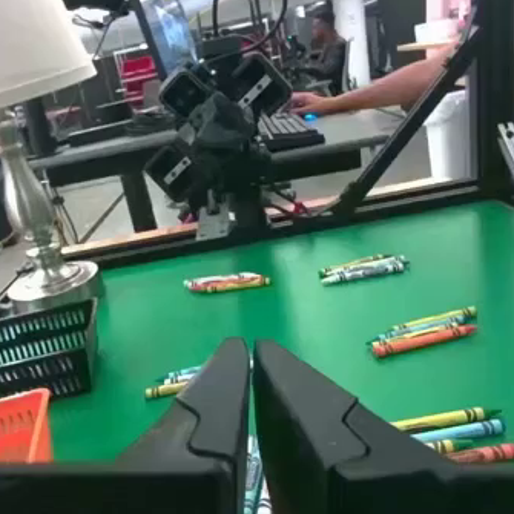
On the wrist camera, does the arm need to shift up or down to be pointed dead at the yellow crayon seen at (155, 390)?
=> Down.
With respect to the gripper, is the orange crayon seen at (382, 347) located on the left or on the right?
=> Right.
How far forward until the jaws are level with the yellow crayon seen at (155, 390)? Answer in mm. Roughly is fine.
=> 282 mm.
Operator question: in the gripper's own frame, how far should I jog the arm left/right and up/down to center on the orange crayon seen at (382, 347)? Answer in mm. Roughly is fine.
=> 140 mm right / 149 mm down.
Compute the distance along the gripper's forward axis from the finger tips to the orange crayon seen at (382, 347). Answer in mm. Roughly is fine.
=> 281 mm.
